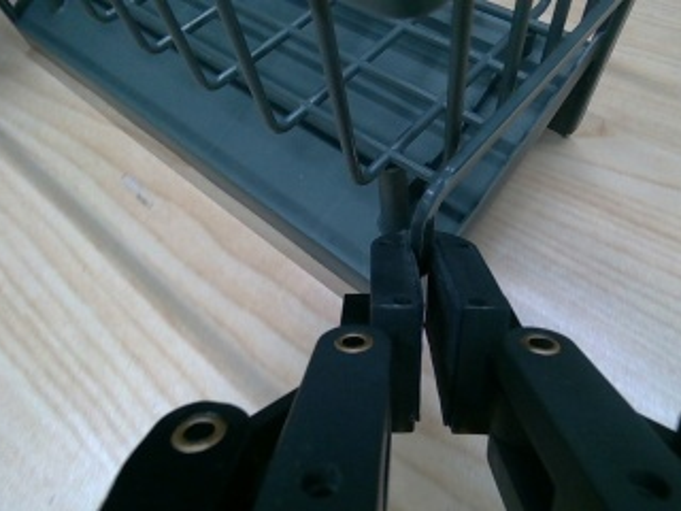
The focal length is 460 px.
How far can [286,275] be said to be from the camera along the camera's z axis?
0.487 feet

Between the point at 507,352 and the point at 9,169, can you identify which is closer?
the point at 507,352

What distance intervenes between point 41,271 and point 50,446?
0.195ft

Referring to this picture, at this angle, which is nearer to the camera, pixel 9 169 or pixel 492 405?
pixel 492 405

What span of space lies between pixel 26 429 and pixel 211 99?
118mm

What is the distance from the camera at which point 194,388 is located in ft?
0.443

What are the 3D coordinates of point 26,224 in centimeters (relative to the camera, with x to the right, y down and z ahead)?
(-11.2, -1.1, 17.5)

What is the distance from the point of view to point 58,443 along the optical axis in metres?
0.134

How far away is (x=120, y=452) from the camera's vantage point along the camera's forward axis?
130 mm

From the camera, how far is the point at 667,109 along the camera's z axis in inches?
6.19

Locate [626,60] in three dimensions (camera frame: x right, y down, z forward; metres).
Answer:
(0.113, -0.077, 0.172)

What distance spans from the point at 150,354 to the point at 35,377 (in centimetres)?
3.5

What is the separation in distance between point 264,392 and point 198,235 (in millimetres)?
60

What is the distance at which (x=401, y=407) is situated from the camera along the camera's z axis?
0.075 m

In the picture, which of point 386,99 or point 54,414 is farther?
point 386,99

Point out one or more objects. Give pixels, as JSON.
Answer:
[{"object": "rim wire", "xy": [422, 226]}]

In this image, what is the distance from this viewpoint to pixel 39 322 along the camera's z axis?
154 mm

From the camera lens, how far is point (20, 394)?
14.3 centimetres
